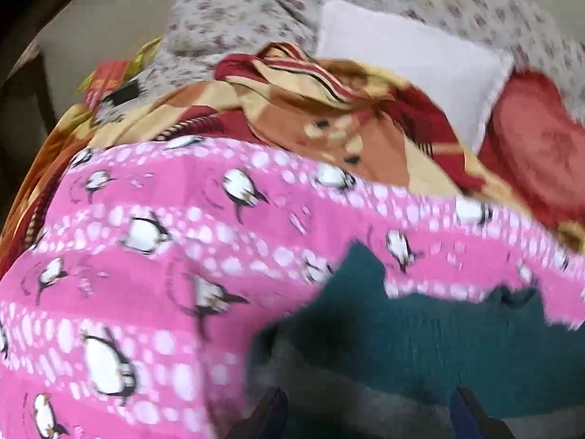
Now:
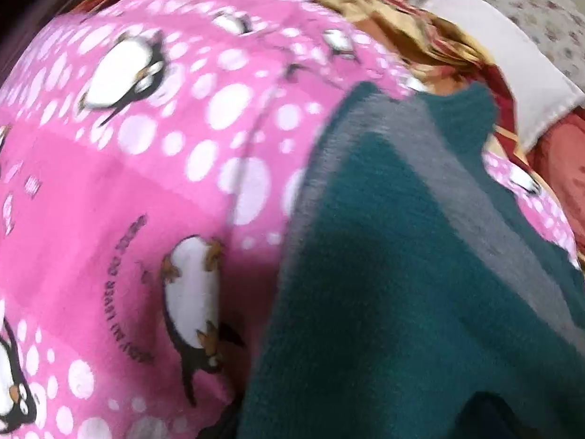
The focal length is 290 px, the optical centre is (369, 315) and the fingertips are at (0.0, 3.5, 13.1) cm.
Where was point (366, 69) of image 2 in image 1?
[275, 200]
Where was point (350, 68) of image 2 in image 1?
[259, 213]
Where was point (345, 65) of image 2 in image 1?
[253, 215]
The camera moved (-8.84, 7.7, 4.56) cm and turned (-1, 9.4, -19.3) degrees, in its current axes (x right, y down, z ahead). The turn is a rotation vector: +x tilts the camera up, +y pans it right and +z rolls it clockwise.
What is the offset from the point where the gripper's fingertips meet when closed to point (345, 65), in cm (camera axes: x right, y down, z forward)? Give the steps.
Same point in image 1: (253, 215)
Lens distortion: large, but it has little effect on this depth
Without the rotation = (253, 215) rotated by (1, -9.4, 19.3) degrees = (239, 158)
Disparity in x = 239 - 345 = -106 px
Pixels from centre = 239 - 369 = -130 px
Depth = (focal length × move right - pixels from centre × move ahead) / disparity = (290 × (-8.84) - (-130) × 4.56) / (-106) = (-2563.6 - (-592.8)) / (-106) = -1970.8 / (-106) = 18.6 cm
Right of the camera ≈ -2.1 cm
Down from the camera ≈ -22.2 cm
Offset = (right, down, depth) - fingertips = (-2.1, -22.2, 18.6) - (0.0, 3.5, 13.1) = (-2.1, -25.7, 5.5) cm
Between the fingers? no
